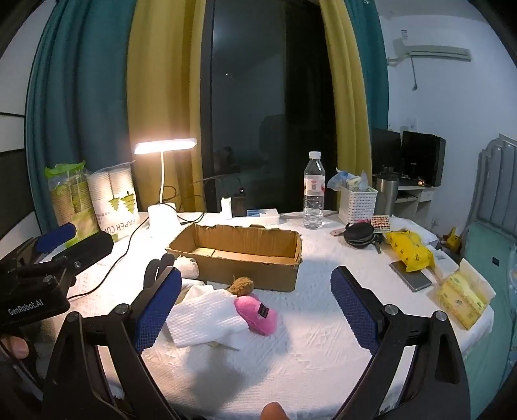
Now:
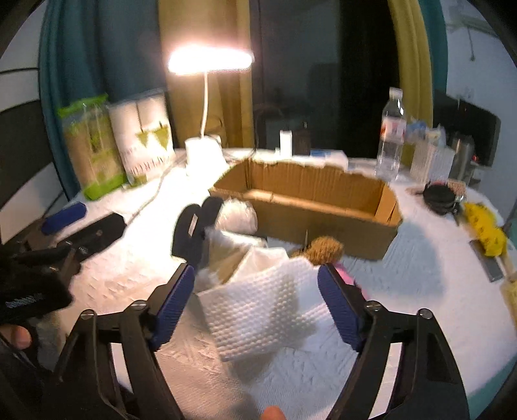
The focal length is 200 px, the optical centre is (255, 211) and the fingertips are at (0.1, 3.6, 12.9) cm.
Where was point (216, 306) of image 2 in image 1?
[171, 317]
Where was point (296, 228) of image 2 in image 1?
[226, 273]
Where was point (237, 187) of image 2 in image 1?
[188, 246]
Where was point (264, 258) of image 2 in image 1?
[199, 290]
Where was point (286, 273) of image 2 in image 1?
[211, 298]
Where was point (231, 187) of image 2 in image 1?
[182, 247]
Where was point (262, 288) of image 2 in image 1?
[197, 306]
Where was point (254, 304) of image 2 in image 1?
[192, 315]
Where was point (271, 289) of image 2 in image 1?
[202, 307]
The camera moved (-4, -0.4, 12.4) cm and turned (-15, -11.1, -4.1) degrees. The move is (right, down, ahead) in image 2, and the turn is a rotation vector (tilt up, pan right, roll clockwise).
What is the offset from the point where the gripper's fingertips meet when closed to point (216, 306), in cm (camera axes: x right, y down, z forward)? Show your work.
Same point in image 1: (171, 317)
Lens distortion: too large to triangulate
Depth ≈ 13.8 cm
Right of the camera ≈ -3.0 cm
Down from the camera ≈ 7.3 cm
From the fingertips = (right, down, depth) - fingertips = (-3.0, 7.3, 13.8) - (0.1, 3.6, 12.9) = (-3.1, 3.7, 0.9) cm
Would closing now pinch that exact spot? no
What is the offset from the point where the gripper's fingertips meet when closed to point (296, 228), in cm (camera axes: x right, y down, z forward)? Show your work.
Same point in image 1: (226, 273)
Lens distortion: too large to triangulate
Depth ≈ 24.9 cm
Right of the camera = (x - centre x) · depth / focal length = (296 - 255) · 24.9 / 200 = 5.1 cm
Down from the camera = (y - centre y) · depth / focal length = (228 - 211) · 24.9 / 200 = 2.1 cm
From the fingertips = (right, down, depth) - fingertips = (5.1, 2.1, 24.9) - (0.1, 3.6, 12.9) = (5.0, -1.5, 12.0) cm
Would closing now pinch that exact spot? no
